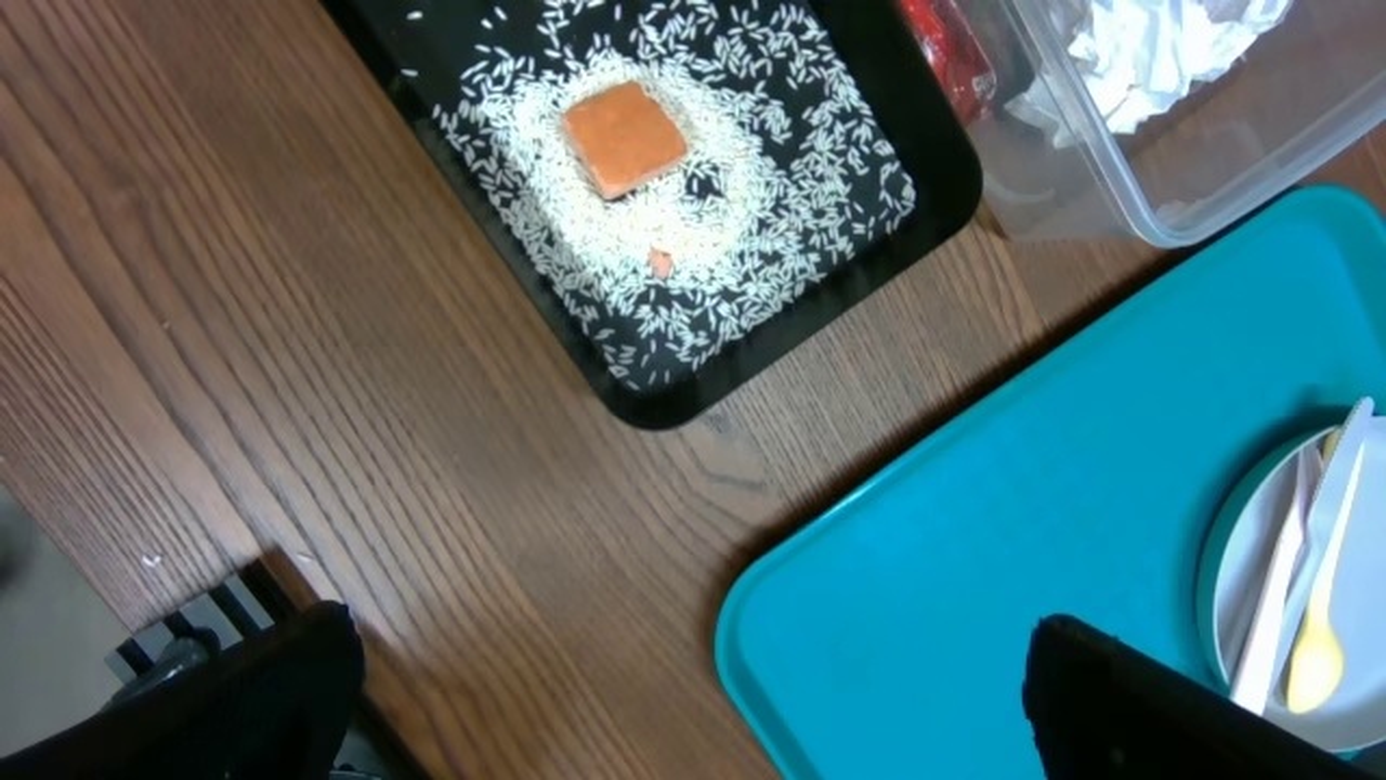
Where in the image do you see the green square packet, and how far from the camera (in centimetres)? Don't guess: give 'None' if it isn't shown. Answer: None
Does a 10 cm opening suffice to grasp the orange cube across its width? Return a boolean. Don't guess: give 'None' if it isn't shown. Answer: true
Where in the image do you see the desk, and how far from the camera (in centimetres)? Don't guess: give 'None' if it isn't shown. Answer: (x=258, y=391), 29.2 cm
